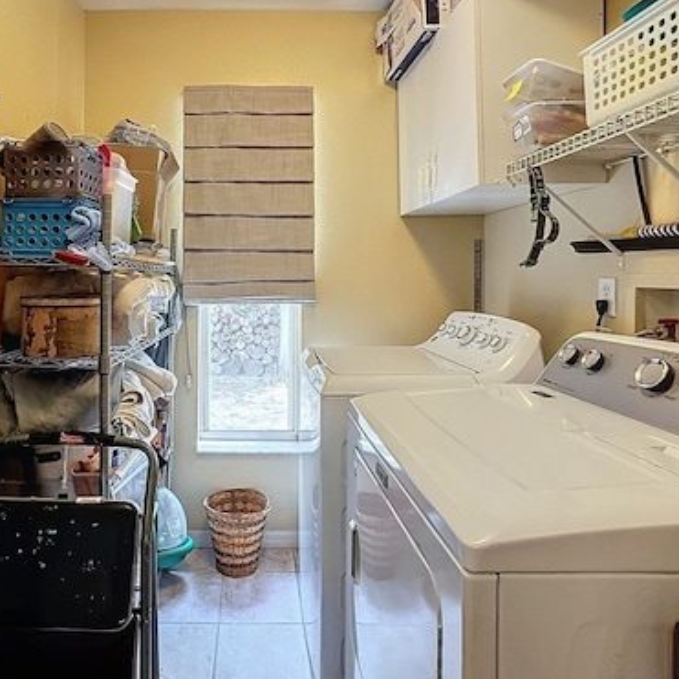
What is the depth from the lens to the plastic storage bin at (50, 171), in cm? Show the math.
Opposite edges: (0, 166), (102, 171)
Physical size parallel to the image plane ~ 27.4 cm
Size in pixels = sqrt((102 - 0)**2 + (171 - 166)**2) = 102 px
Focal length ~ 630 px
Distance = focal length * physical size / size in pixels = 630 * 27.4 / 102 = 169.2 cm
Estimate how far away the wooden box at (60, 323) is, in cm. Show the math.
Opposite edges: (20, 327), (100, 327)
Physical size parallel to the image plane ~ 21.6 cm
Size in pixels = 100 - 20 = 80 px
Distance = focal length * physical size / size in pixels = 630 * 21.6 / 80 = 170.1 cm
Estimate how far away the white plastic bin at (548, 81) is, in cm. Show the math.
Opposite edges: (502, 84), (583, 78)
Physical size parallel to the image plane ~ 20.5 cm
Size in pixels = sqrt((583 - 502)**2 + (84 - 78)**2) = 81 px
Distance = focal length * physical size / size in pixels = 630 * 20.5 / 81 = 159.4 cm
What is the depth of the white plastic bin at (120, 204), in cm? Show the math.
Opposite edges: (123, 165), (116, 244)
Physical size parallel to the image plane ~ 24.6 cm
Size in pixels = sqrt((123 - 116)**2 + (244 - 165)**2) = 79 px
Distance = focal length * physical size / size in pixels = 630 * 24.6 / 79 = 196.2 cm
